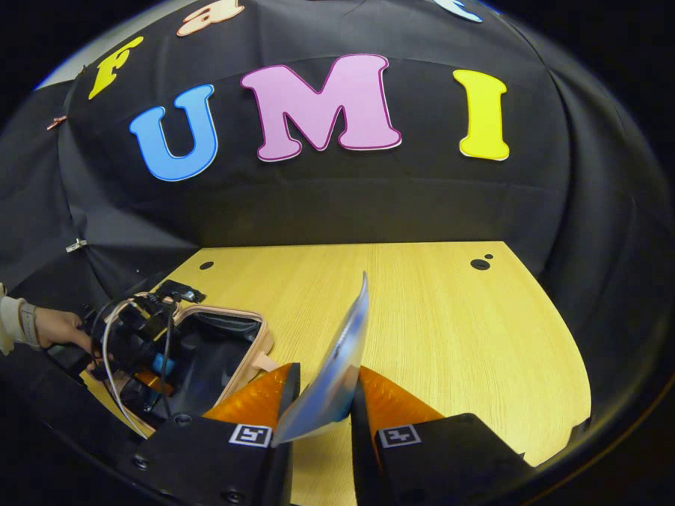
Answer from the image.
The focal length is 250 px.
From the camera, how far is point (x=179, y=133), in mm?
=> about 480 millimeters
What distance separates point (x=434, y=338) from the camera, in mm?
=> about 380 millimeters
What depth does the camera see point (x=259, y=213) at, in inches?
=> about 26.5 inches
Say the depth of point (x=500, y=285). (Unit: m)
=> about 0.480 meters
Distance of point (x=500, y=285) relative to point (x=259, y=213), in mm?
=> about 691 millimeters
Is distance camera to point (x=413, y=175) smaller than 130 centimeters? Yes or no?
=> yes
